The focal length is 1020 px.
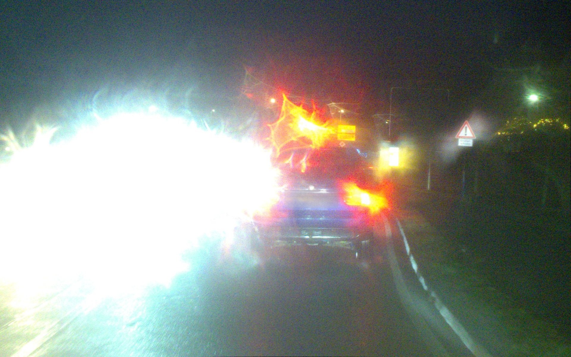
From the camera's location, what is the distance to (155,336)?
28.6ft

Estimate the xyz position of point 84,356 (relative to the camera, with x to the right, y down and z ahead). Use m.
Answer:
(-1.53, 1.38, 7.78)

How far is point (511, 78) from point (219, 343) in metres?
35.2

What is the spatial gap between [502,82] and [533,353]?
35622mm

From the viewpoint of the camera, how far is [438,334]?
29.5 ft

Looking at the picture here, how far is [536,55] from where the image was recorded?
41.5m

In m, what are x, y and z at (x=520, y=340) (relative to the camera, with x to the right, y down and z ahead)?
(1.84, 1.28, 7.90)

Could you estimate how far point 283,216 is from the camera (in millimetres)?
13799

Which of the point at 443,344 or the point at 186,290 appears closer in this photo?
the point at 443,344

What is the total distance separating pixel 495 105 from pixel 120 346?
116ft

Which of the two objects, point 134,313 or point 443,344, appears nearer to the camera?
point 443,344

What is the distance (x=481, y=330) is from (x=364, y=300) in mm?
2803

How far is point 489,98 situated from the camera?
138 ft

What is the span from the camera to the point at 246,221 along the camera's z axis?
1392cm

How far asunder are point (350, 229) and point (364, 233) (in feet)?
0.69

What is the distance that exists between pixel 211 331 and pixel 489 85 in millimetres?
34651

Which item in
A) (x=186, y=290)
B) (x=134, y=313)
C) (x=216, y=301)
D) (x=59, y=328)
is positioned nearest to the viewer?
(x=59, y=328)

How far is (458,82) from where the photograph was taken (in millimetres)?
42148

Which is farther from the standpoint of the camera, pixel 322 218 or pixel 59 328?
pixel 322 218

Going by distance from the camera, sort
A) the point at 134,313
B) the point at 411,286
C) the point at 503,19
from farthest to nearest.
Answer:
the point at 503,19, the point at 411,286, the point at 134,313

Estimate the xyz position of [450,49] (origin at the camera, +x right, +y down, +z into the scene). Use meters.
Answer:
(6.90, -5.15, 42.15)

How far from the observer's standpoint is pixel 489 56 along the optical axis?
41.9m

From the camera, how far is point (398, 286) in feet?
41.2
